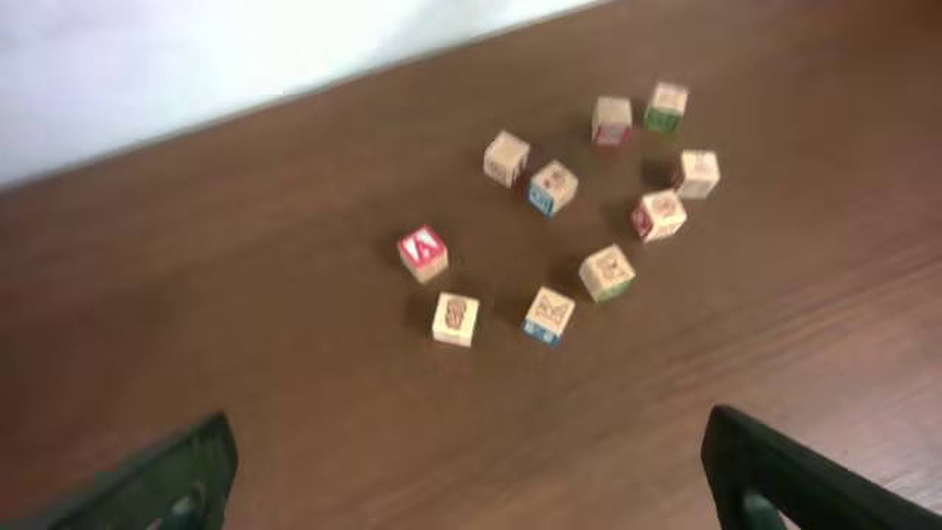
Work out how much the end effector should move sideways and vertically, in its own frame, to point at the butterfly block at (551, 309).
2.4 in to the right, then 4.9 in down
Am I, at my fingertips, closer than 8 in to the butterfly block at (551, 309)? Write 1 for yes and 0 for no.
0
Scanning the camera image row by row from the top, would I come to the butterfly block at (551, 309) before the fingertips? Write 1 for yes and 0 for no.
1
